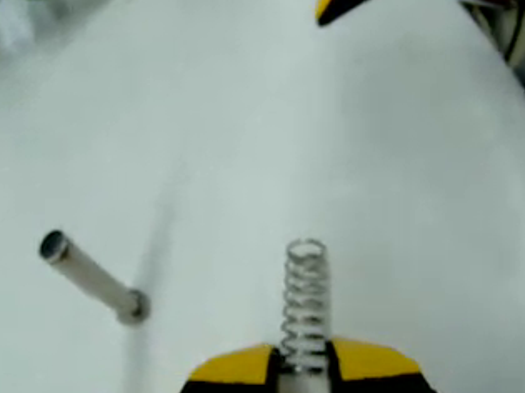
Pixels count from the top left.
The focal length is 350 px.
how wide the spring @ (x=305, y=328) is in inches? 0.6
